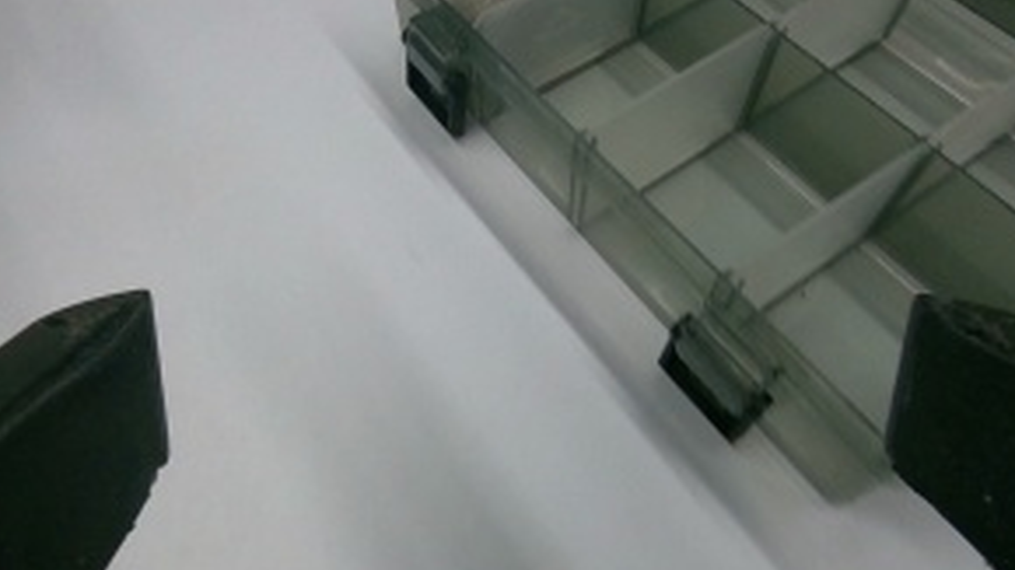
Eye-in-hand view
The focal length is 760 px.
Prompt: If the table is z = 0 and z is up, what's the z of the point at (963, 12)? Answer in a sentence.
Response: Its height is 2.2 cm.

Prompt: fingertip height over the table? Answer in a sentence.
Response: I'd estimate 8.0 cm.

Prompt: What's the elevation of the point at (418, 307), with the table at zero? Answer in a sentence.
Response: It's 0.0 cm up.

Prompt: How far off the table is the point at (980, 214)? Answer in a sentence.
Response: Its height is 3.4 cm.

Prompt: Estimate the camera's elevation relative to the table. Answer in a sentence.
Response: It's 18.2 cm up.

